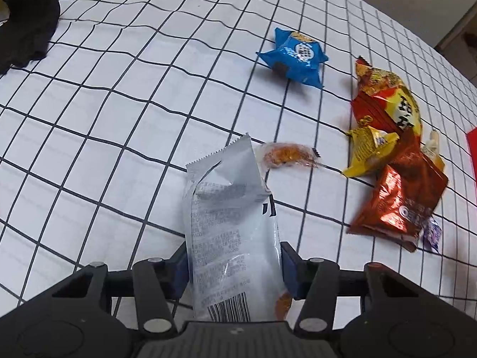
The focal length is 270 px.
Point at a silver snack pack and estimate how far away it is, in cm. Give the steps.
Position in the image: (232, 224)
Edges: (185, 235), (277, 225)
Apparent size = √((277 − 185)² + (235 − 225)²) = 93 px
Actual size ≈ 4.7 cm
Depth = focal length × actual size / apparent size = 270 × 4.7 / 93 = 13.6 cm
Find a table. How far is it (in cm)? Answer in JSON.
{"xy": [115, 107], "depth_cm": 20.3}
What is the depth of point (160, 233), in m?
0.179
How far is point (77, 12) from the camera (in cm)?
23.7
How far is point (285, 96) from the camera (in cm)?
24.8
